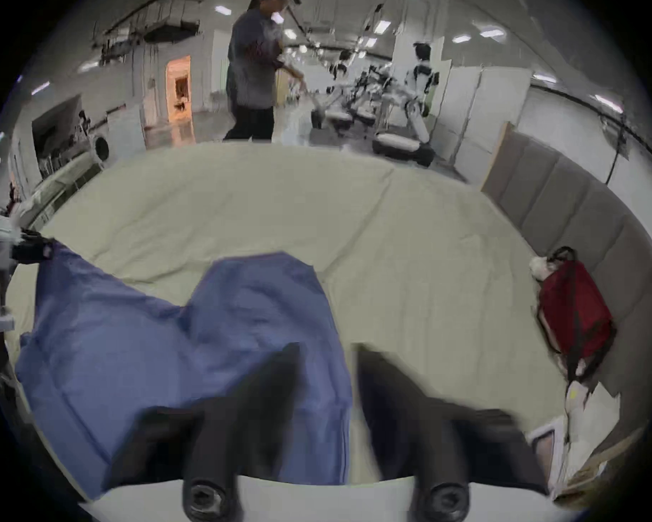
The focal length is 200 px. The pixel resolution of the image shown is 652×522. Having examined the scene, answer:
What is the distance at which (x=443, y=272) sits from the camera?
0.319 meters

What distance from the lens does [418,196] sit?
52.9 centimetres

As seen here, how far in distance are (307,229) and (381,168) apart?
1.537 ft

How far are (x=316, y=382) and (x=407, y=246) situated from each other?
280mm

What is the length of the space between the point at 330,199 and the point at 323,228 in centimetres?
11.4

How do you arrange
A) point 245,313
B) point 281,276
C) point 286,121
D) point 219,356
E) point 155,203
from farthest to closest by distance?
point 286,121
point 155,203
point 281,276
point 245,313
point 219,356

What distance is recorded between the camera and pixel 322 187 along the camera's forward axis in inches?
18.77

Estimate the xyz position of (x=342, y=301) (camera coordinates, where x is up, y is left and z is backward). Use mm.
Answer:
(-52, -21, -257)

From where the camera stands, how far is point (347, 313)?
24.6cm

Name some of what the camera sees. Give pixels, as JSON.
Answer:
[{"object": "red bag", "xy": [575, 308]}]

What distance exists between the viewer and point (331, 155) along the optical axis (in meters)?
0.680

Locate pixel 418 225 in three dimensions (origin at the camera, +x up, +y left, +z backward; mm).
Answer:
(79, -205, -412)

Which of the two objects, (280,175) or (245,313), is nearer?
(245,313)

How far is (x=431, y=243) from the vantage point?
0.373m

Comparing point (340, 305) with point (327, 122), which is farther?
point (327, 122)

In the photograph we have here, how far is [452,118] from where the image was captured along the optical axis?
2279 millimetres

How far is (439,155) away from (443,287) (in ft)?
11.661

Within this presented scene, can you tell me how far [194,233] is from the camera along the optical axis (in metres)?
0.310
